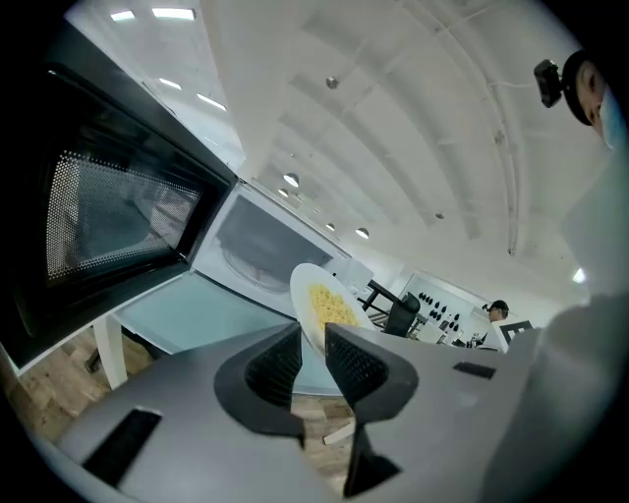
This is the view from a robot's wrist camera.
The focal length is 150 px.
**Question:** What depth would a depth sensor at the camera report for the food @ 329,307? Answer in cm.
**Answer:** 16

**Question:** At what distance from the camera does point 433,199 appear? Answer in cm.
**Answer:** 303

**Question:** How far from the camera would you say point 366,342 is? Answer in cm.
**Answer:** 8

**Question:** Point 366,183 is how far from the camera? Answer in cm.
**Answer:** 412

